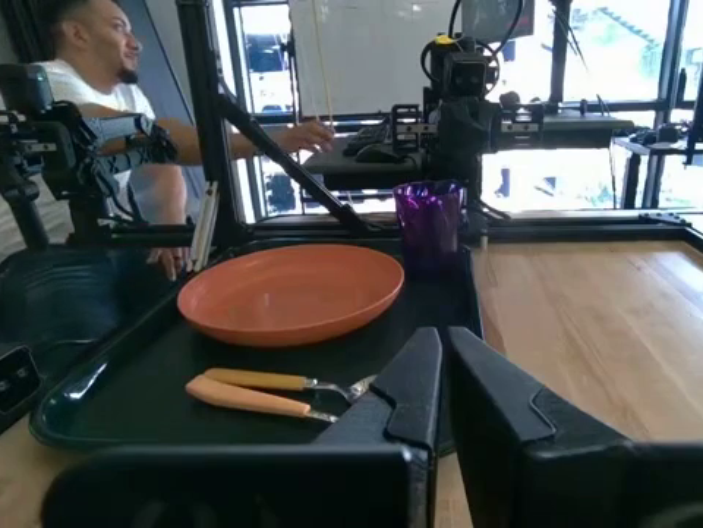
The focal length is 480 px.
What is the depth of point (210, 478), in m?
0.036
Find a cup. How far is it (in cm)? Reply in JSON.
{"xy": [429, 200], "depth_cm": 60.8}
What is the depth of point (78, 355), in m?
0.447
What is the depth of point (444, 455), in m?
0.334
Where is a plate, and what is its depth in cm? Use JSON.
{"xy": [286, 295], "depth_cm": 58.6}
